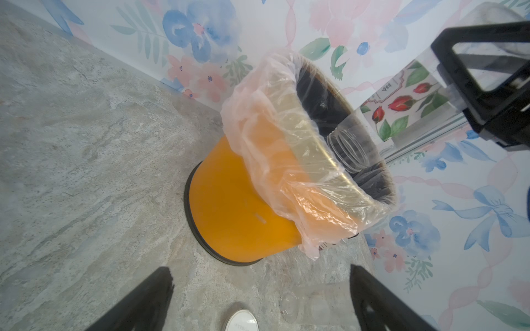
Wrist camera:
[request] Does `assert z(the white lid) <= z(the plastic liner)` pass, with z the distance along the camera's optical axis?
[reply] no
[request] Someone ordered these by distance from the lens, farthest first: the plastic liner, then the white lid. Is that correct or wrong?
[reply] wrong
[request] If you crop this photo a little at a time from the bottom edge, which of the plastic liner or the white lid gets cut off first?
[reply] the white lid
